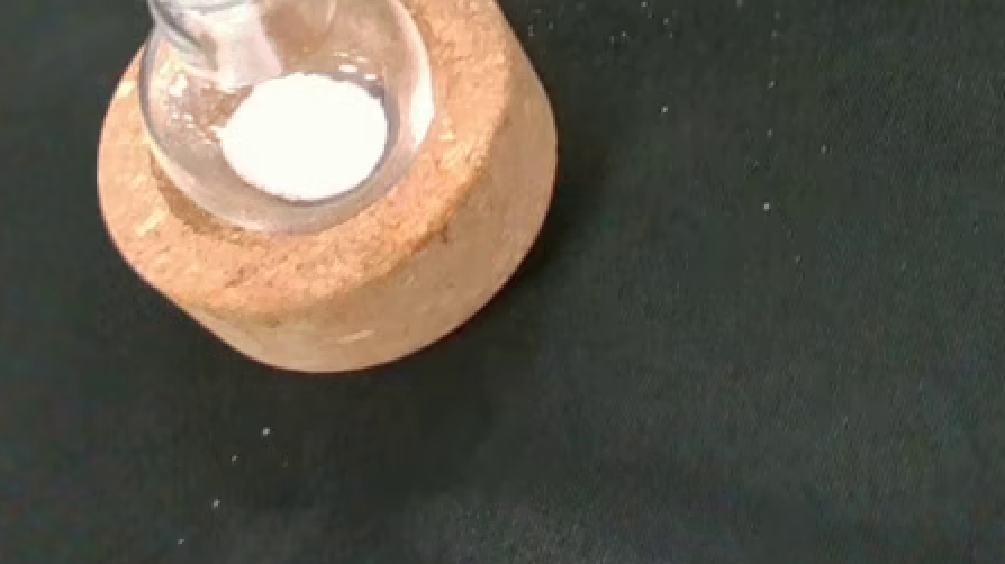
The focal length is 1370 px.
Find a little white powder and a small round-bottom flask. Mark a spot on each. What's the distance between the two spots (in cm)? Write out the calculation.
Little white powder: pixel (304, 135), depth ≈ 22.5 cm
Small round-bottom flask: pixel (270, 55), depth ≈ 21.5 cm
Offset in the image plane ≈ 1.3 cm
Depth offset = 22.5 - 21.5 = 1.0 cm
Total distance = sqrt(offset in the image plane^2 + depth offset^2) = sqrt(1.3^2 + 1.0^2) = 1.6 cm
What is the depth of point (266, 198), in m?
0.228
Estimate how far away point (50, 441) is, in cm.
25.3
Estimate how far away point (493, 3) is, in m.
0.240
